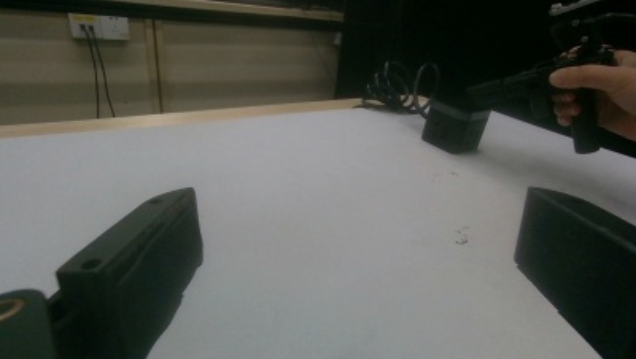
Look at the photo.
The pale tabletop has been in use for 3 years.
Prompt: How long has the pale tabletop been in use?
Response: 3 years.

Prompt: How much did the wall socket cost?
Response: Can't tell from the photo.

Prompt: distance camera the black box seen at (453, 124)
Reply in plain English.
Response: The camera is 42.4 centimetres from the black box seen at (453, 124).

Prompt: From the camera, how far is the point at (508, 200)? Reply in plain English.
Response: Looks like 34.4 centimetres.

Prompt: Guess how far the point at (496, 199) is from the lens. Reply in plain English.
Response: Roughly 34.4 centimetres from the viewpoint.

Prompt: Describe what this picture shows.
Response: A pale tabletop is seen between two dark gripper jaws, with a black box and a coiled cable near the far edge, a hand holding a black device on the right, and a wall socket in the background.

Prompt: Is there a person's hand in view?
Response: Yes, a hand is visible at the right side of the photo.

